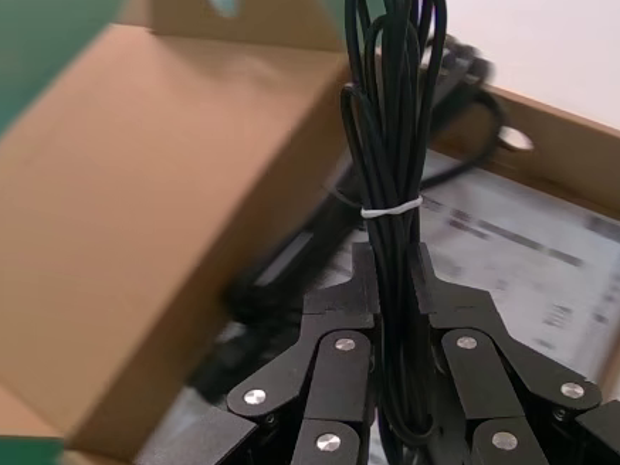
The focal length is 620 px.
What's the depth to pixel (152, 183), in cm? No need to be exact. 33 cm
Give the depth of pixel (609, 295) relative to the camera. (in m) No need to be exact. 0.29 m
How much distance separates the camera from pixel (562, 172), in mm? 305 mm
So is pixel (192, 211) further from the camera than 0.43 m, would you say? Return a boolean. false
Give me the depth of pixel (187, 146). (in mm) 340 mm
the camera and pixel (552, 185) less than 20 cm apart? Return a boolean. false
